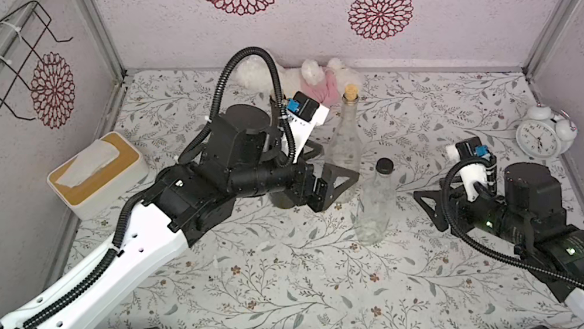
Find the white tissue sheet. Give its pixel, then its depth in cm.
(94, 156), 98.9 cm
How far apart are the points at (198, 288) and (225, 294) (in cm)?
5.8
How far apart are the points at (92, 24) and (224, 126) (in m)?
0.797
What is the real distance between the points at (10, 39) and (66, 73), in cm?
25.4
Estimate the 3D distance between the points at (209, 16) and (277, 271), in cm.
66.2
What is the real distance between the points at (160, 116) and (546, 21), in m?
1.047
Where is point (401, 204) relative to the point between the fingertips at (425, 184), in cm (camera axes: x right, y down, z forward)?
0.4, 7.9, 20.9
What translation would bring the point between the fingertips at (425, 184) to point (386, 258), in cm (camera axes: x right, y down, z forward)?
-4.3, 17.5, 13.7
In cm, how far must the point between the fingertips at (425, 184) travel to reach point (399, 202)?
23.2
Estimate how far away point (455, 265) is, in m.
0.888
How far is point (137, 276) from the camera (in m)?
0.462
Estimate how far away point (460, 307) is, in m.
0.836
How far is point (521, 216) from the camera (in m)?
0.581
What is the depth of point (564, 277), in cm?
50.5
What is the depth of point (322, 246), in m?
0.919
